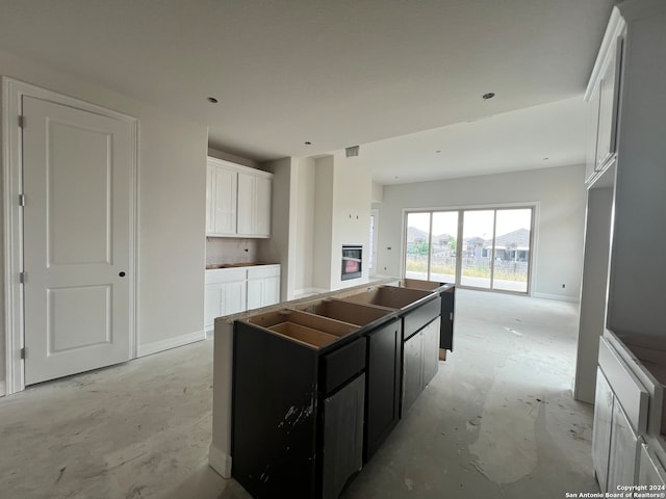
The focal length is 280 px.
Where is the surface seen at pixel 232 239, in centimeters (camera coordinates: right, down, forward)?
(-164, -16, 454)

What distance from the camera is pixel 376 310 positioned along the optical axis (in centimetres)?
187

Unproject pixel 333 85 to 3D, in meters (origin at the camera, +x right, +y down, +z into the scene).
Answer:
(0.00, -1.41, 2.39)

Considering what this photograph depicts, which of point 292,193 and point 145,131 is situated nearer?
point 145,131

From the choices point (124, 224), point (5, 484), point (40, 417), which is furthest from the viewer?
point (124, 224)

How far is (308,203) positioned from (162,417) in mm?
4440

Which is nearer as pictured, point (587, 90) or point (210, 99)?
point (587, 90)

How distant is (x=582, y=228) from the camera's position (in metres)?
5.98

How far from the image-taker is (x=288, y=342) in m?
1.22

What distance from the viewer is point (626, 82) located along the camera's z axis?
139 cm

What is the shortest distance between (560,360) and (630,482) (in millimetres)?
2565

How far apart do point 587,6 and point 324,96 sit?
5.97 feet

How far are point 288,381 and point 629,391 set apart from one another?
1.31 m

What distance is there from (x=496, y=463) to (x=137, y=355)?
323cm

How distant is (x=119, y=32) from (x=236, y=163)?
2.65 meters

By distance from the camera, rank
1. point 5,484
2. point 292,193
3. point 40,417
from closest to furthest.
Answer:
point 5,484 → point 40,417 → point 292,193

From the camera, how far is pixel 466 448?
174 centimetres

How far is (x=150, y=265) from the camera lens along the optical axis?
2.93 meters

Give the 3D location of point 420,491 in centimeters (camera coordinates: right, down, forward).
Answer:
(45, 125, 143)

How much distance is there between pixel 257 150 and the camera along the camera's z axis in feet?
14.1

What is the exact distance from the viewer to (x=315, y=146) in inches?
160

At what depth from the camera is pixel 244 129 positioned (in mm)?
3463

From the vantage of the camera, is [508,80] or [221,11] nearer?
[221,11]
